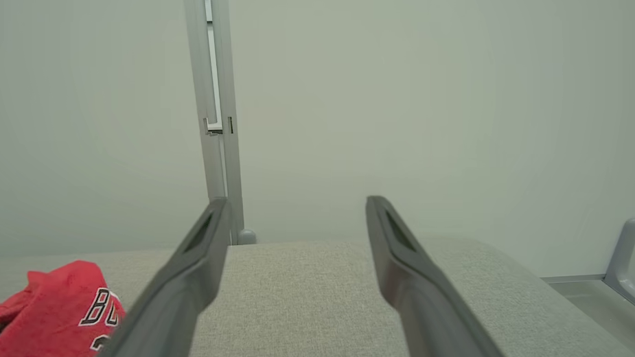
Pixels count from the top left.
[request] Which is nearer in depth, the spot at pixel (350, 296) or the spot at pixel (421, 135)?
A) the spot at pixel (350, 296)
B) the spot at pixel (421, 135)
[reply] A) the spot at pixel (350, 296)
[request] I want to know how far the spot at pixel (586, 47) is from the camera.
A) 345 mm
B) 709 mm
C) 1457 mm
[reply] B) 709 mm
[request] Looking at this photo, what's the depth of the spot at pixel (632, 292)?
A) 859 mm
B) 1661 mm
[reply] A) 859 mm
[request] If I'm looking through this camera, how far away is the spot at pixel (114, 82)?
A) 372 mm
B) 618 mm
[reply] B) 618 mm
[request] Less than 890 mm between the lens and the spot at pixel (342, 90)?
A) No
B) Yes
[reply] B) Yes
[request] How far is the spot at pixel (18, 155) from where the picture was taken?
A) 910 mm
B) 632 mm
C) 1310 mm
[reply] B) 632 mm
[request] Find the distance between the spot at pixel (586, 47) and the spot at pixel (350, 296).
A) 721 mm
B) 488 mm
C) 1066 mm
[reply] A) 721 mm
